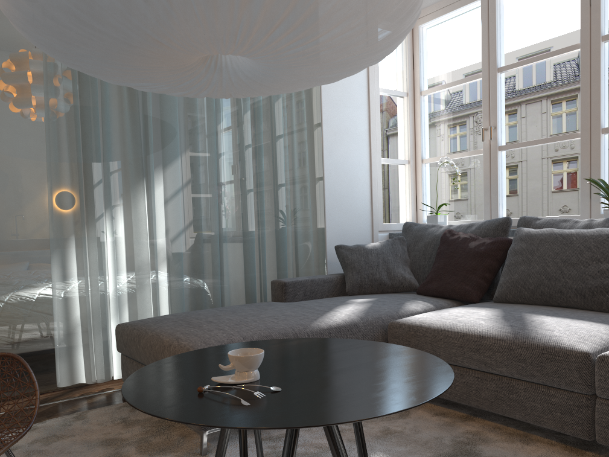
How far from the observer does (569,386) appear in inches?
70.9

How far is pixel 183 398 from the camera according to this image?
1.17 metres

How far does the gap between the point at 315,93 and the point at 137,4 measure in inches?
91.6

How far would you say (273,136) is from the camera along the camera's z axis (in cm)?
356

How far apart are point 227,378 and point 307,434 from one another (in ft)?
3.17

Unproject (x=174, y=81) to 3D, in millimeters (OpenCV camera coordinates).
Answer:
(-514, -576, 2155)

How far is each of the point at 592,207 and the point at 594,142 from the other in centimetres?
39

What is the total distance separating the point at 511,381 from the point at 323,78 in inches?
55.3

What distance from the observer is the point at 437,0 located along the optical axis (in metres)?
4.17

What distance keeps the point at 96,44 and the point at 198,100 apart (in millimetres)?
1485

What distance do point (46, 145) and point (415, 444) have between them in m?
2.26

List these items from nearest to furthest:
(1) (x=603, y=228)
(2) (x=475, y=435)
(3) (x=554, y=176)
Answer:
(2) (x=475, y=435)
(1) (x=603, y=228)
(3) (x=554, y=176)

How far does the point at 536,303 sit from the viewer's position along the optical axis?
2582 mm

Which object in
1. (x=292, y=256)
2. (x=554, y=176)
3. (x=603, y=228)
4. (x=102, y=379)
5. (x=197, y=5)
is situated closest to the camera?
(x=197, y=5)

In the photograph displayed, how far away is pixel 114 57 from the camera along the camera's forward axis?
6.13 ft

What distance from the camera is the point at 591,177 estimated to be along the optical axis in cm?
325

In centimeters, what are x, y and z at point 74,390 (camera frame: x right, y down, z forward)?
(-122, 86, 277)

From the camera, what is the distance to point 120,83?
2.25 metres

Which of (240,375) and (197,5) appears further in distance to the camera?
(197,5)

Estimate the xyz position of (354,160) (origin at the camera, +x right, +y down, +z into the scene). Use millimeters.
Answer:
(369, -494, 3975)

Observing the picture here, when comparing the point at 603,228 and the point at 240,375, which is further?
the point at 603,228

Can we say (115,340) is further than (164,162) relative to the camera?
No

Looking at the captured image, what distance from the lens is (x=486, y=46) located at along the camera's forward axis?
150 inches
